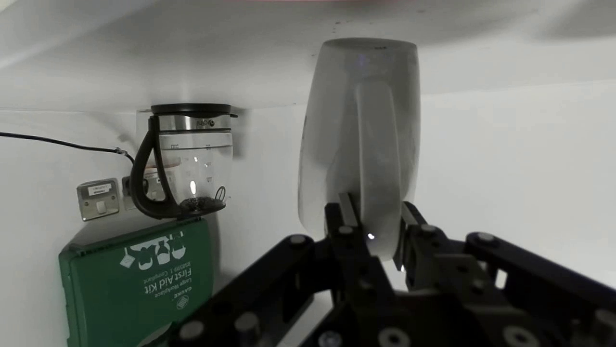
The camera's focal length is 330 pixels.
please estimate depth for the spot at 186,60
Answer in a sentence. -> The spot at 186,60 has a depth from the camera of 10.5 inches.
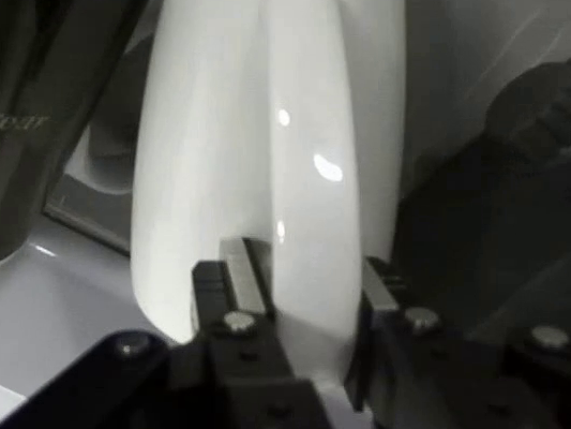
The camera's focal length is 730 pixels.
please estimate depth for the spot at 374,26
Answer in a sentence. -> The spot at 374,26 has a depth from the camera of 6.5 inches.
